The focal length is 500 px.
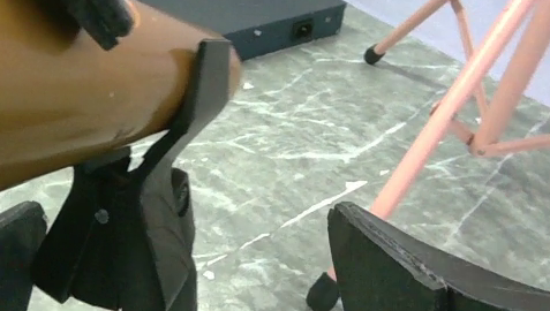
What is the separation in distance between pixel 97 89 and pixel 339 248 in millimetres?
96

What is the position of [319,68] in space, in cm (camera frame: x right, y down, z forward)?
(5.2, -10.5, 61.2)

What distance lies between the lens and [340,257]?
0.143 metres

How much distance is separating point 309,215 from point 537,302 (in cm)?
35.0

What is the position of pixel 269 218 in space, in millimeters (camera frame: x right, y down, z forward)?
(-6, 52, 417)

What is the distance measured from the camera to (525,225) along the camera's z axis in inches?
17.77

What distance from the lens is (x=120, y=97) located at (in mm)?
71

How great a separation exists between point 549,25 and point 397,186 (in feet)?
0.541

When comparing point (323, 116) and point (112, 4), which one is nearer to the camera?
point (112, 4)

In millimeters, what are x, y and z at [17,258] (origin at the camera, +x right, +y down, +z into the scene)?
(-66, 27, 122)

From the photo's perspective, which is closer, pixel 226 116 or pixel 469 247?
pixel 469 247

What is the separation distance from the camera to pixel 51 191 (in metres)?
0.403

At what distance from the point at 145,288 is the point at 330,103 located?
0.448 meters

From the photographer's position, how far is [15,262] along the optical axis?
11.9 cm

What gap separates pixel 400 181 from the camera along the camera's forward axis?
33.7 centimetres

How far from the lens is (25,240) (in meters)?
0.126

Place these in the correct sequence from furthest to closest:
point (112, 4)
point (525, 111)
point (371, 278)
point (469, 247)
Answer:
point (525, 111)
point (469, 247)
point (371, 278)
point (112, 4)

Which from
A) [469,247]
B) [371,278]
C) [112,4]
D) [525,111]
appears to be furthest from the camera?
[525,111]

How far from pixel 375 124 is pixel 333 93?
0.210 feet

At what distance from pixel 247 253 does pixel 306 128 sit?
0.576 ft

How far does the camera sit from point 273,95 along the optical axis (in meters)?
0.556

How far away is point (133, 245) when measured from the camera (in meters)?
0.124

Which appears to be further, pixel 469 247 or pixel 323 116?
pixel 323 116
